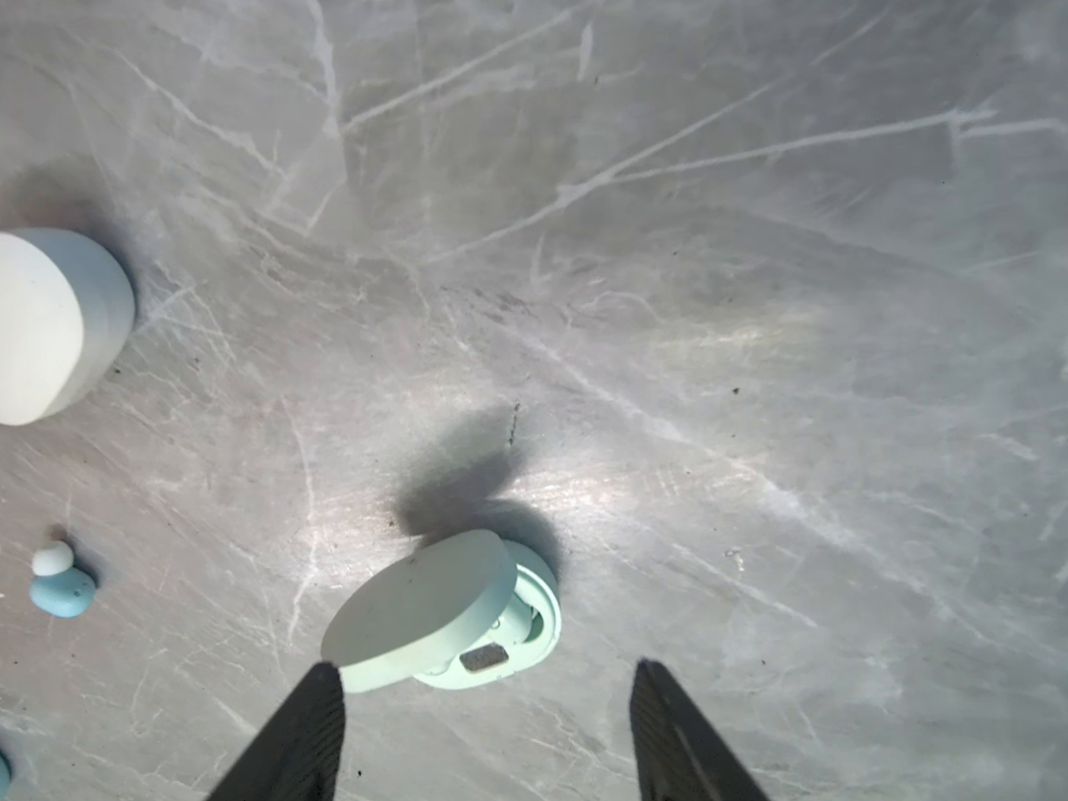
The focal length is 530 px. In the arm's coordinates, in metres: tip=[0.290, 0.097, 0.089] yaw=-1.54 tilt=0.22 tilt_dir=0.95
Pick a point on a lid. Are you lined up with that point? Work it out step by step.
Lid: at (427, 606)
Where the gripper would land: (523, 469)
Error right in the picture: about -0.021 m
Error up in the picture: about -0.017 m
Picture right, in the arm's axes = (cos(yaw), sin(yaw)) = (cos(-1.54), sin(-1.54)) = (0.031, -1.000)
Picture up, in the arm's axes = (-sin(yaw), cos(yaw)) = (1.000, 0.031)
Move = error right * picture right + error up * picture up = -0.021 * (0.031, -1.000) + (-0.017) * (1.000, 0.031) = (-0.018, 0.020) m
New position = tip + move = (0.290, 0.097) + (-0.018, 0.020) = (0.272, 0.117) m
Length of the move = sqrt((-0.018)^2 + 0.020^2) = 0.027 m
Lined up (within 0.02 m)? 0.027 >= 0.02, so no
